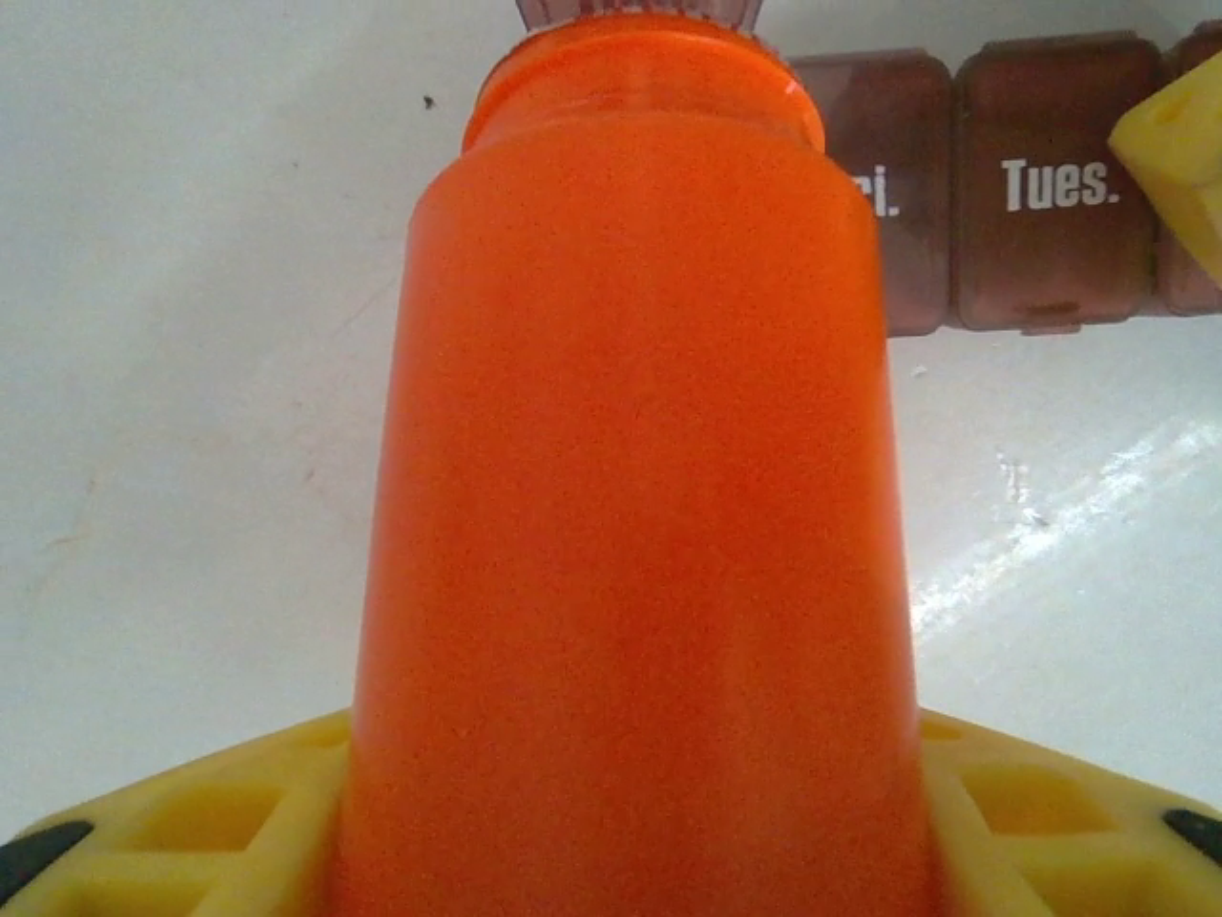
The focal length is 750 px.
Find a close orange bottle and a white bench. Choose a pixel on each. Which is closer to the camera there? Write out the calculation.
Close orange bottle: at (631, 535), depth ≈ 5.9 cm
White bench: at (1070, 507), depth ≈ 13.5 cm
Depths: 5.9 < 13.5
Closer: close orange bottle
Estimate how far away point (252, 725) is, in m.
0.148
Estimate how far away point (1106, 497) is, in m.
0.134
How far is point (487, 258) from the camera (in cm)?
6.7
